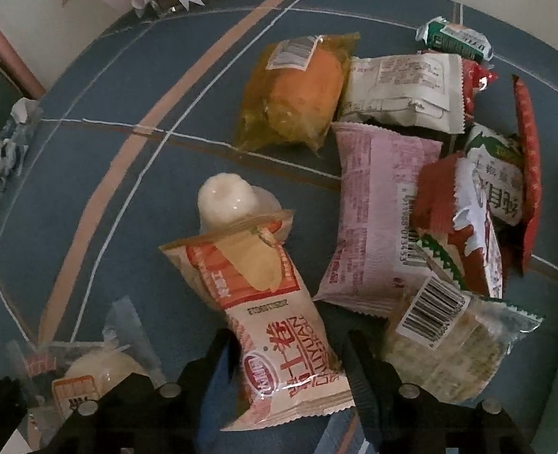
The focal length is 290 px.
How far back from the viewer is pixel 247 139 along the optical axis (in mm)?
167

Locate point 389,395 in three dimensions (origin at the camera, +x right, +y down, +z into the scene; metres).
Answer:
(0.031, 0.047, 0.066)

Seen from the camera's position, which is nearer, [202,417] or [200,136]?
[202,417]

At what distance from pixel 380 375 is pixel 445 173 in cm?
7.7

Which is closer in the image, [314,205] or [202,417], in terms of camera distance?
[202,417]

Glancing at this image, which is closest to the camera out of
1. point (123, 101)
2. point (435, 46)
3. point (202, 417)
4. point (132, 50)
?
point (202, 417)

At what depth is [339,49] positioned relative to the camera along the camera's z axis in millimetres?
158

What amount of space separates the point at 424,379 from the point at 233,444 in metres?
0.095

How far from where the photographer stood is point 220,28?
27.1 centimetres

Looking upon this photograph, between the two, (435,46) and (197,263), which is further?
(435,46)

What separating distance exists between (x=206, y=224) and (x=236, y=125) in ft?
0.304

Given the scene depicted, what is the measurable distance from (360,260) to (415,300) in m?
0.028

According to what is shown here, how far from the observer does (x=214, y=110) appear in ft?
0.667

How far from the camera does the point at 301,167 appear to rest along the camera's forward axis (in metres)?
0.166

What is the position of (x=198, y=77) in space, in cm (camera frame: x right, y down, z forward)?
(-7.3, -13.8, 23.0)

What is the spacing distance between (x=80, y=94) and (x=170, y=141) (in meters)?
0.242

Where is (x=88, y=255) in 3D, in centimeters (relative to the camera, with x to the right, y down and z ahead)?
(-13.7, 1.6, 17.3)

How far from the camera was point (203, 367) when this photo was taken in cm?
8.1

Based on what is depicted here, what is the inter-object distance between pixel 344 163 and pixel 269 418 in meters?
0.119

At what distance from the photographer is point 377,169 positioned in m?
0.121

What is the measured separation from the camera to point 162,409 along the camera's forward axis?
61mm

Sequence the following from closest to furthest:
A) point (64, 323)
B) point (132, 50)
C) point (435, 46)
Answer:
point (64, 323), point (435, 46), point (132, 50)

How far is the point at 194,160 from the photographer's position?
185mm
